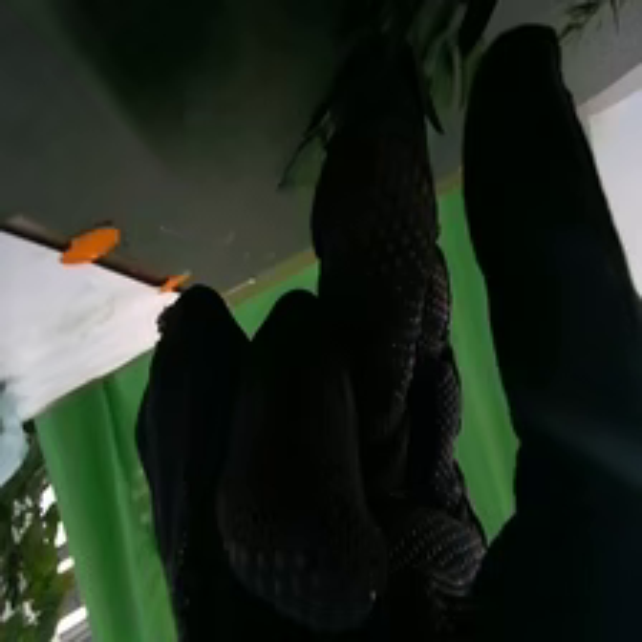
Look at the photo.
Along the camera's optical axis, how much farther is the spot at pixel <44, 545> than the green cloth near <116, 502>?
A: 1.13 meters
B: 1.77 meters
A: 1.13 meters
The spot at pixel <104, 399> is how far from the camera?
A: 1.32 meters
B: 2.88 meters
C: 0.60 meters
A: 1.32 meters
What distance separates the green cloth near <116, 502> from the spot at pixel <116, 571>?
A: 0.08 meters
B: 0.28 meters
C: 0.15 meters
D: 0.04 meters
C: 0.15 meters
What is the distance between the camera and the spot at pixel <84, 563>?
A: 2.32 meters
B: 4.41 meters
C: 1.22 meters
C: 1.22 meters
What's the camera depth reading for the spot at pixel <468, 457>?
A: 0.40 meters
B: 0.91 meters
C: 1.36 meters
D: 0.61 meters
C: 1.36 meters
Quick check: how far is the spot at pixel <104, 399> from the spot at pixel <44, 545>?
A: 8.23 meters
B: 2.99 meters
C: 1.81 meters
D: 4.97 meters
C: 1.81 meters
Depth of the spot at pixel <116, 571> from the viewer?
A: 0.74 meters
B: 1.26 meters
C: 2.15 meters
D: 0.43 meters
B: 1.26 meters
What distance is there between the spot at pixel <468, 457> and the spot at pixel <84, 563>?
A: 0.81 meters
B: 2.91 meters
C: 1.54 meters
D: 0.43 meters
C: 1.54 meters
